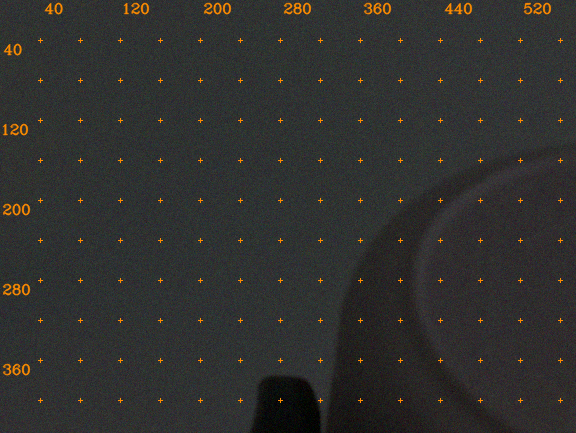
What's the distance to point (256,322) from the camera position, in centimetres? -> 71.4 centimetres.
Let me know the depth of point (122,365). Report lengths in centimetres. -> 70.2 centimetres.
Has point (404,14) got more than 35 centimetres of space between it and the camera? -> Yes.
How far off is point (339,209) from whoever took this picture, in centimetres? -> 69.0 centimetres.
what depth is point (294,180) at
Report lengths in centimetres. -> 67.5 centimetres.
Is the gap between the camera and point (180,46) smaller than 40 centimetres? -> No.
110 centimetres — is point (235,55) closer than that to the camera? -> Yes.
